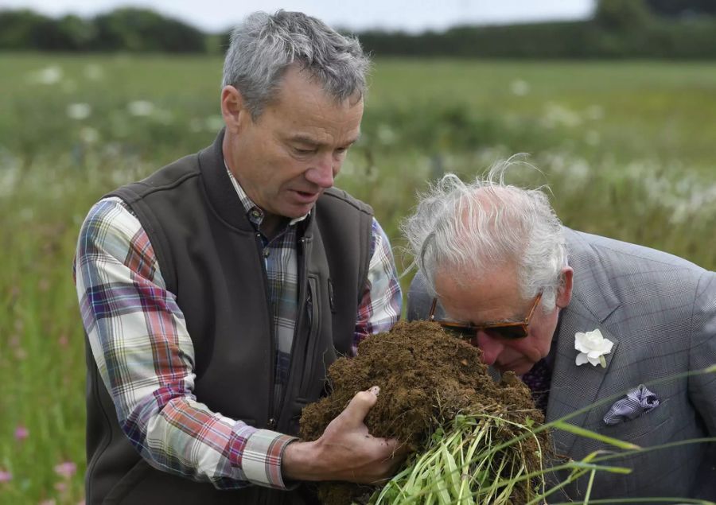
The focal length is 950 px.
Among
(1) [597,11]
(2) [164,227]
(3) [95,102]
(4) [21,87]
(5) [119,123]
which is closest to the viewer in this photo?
(2) [164,227]

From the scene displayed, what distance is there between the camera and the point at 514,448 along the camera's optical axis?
91.2 inches

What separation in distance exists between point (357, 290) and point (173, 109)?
14.3 metres

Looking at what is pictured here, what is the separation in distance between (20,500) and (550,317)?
2524mm

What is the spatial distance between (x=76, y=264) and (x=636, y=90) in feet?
99.7

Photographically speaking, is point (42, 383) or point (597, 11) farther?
point (597, 11)

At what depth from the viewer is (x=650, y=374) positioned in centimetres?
309

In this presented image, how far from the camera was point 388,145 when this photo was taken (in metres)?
12.6

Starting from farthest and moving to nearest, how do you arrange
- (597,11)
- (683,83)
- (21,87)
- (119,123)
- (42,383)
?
(597,11)
(683,83)
(21,87)
(119,123)
(42,383)

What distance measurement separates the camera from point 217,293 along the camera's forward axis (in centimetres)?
272

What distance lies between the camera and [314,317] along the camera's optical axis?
113 inches

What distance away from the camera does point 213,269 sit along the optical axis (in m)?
2.73

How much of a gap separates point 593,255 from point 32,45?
47.3 meters

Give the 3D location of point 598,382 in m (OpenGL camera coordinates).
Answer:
(0.78, -0.42, -3.09)

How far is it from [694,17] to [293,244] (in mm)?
72668

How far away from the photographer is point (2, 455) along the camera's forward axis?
4375 millimetres

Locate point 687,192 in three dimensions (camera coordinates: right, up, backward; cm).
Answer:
(203, 37, -586)

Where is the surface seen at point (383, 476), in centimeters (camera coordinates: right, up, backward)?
(7, -58, -246)

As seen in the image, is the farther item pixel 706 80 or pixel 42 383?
pixel 706 80

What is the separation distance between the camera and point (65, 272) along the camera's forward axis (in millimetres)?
5441

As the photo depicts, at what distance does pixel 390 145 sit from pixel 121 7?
3699 cm

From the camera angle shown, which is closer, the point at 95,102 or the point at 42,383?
the point at 42,383

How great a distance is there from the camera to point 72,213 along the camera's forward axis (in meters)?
6.24
